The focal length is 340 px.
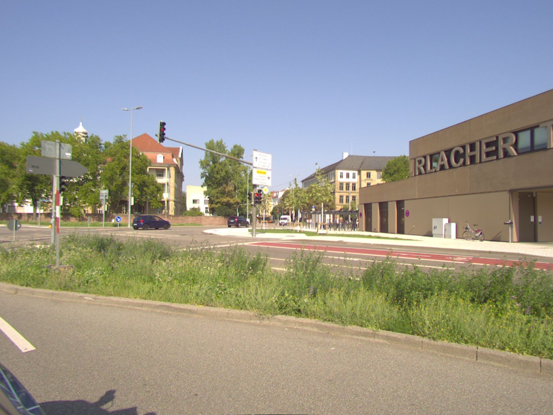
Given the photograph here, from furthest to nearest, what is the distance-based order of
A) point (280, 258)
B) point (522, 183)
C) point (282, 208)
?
point (282, 208)
point (522, 183)
point (280, 258)

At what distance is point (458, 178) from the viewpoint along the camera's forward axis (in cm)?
2283

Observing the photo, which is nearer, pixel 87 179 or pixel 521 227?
pixel 521 227

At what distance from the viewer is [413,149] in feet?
90.4

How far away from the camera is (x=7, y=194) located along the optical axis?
226 ft

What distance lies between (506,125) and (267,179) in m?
15.2

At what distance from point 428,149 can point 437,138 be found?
1.13 metres

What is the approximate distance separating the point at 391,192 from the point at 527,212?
1201 cm

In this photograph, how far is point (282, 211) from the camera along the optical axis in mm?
51400

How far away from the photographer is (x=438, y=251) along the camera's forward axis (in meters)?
15.2

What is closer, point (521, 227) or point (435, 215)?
point (521, 227)

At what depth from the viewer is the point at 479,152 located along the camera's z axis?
21197mm

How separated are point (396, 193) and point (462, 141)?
27.1 ft

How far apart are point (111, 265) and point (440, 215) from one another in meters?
22.4

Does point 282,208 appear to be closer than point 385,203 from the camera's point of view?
No

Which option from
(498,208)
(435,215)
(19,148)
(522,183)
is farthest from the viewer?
(19,148)

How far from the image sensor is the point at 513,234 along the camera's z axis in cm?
1894

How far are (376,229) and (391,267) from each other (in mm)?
23635

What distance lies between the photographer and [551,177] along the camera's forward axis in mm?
16785

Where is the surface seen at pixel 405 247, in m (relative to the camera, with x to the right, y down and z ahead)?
(6.50, 1.95, 17.27)

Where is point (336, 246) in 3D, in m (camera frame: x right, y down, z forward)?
(2.99, 1.90, 17.08)

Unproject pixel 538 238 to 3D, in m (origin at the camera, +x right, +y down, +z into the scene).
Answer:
(14.75, 1.71, 19.35)

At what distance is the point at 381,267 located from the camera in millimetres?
10145
